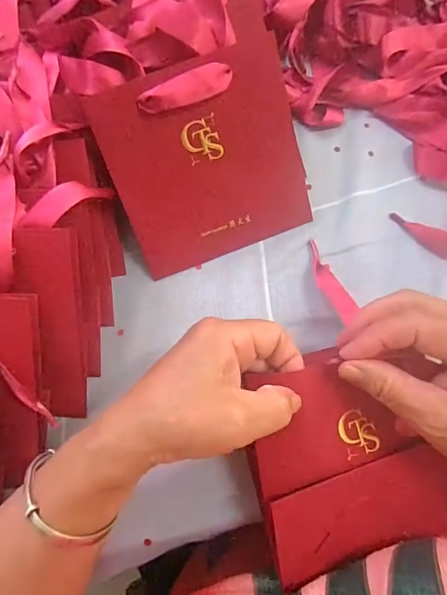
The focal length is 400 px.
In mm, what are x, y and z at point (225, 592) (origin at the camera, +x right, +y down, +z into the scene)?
(1, 183, 249)

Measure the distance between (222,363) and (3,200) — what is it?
0.590 ft

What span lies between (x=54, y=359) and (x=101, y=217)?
0.351 feet

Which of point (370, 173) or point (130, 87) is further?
point (370, 173)

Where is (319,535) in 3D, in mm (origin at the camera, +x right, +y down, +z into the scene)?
(57, 143, 243)

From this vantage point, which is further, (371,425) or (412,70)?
(412,70)

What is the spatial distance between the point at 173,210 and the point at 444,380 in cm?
21.0

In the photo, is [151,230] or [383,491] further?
[151,230]

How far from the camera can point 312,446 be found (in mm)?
248

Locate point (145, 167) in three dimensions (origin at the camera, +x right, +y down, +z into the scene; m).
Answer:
(-0.056, -0.094, 0.283)

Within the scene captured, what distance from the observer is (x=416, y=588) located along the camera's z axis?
21.1 centimetres

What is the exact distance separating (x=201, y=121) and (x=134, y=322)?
0.16 meters

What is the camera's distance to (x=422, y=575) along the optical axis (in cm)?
21.8

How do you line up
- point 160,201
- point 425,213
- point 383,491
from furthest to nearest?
1. point 425,213
2. point 160,201
3. point 383,491

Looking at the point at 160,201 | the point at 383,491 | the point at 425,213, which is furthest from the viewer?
the point at 425,213

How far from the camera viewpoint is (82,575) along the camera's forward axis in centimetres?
24.0

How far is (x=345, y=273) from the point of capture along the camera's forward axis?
31.7 cm

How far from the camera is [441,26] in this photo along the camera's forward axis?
14.18 inches

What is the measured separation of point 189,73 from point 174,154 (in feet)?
0.17

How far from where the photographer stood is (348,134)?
357 millimetres

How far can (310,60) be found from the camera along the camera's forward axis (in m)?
0.38

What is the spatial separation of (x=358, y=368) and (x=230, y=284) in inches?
4.92

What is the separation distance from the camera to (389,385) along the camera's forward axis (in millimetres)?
222
